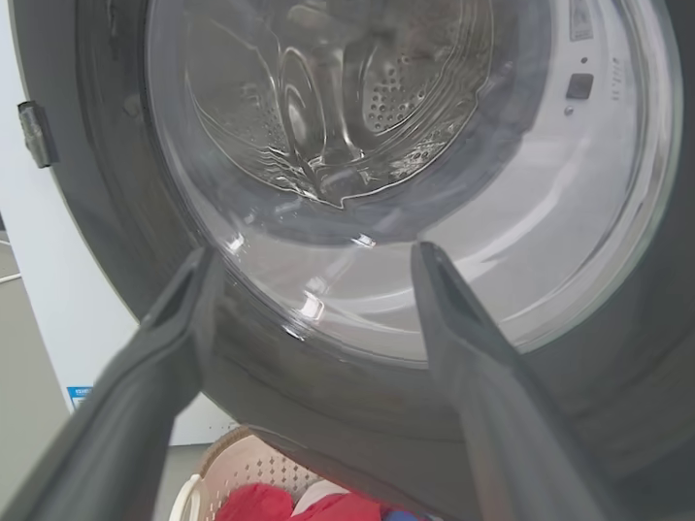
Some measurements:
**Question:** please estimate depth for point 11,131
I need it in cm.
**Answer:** I'd say 34.9 cm.

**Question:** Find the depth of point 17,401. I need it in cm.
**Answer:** 67.0 cm or so.

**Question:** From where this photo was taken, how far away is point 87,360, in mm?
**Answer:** Around 497 mm.

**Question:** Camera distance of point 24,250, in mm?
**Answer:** 414 mm.

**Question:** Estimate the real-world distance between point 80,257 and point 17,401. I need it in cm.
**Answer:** 39.0 cm or so.

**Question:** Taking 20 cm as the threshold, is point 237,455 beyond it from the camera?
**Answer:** Yep.

